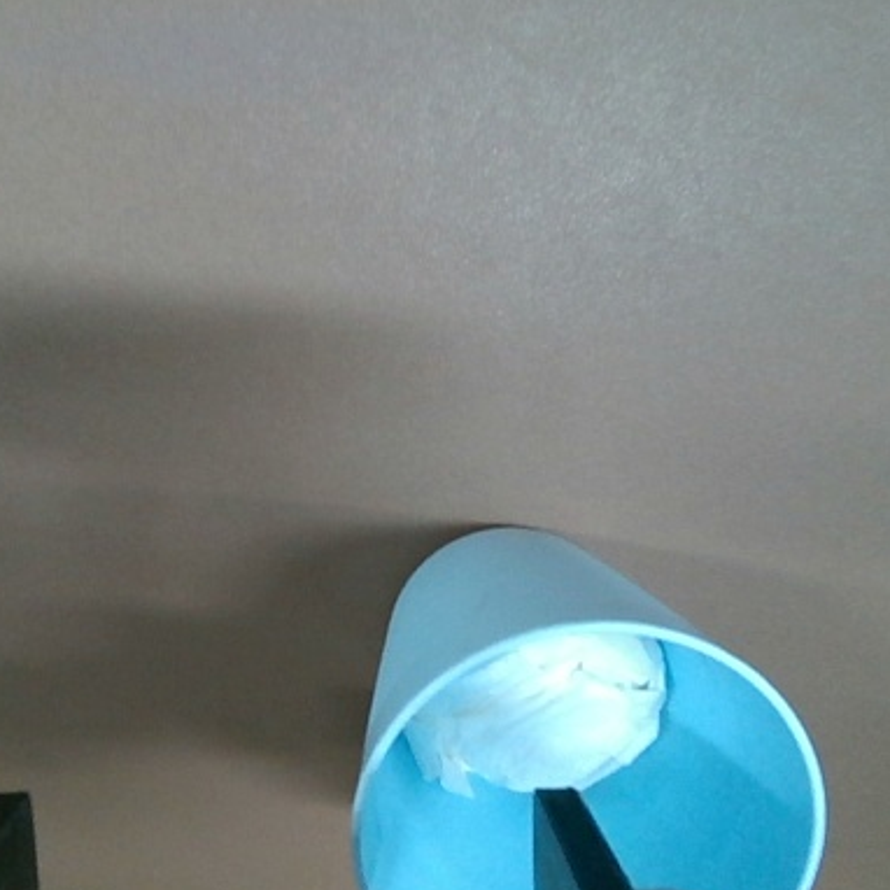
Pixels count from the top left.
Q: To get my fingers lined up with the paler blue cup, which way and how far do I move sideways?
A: Right by 7.6 centimetres
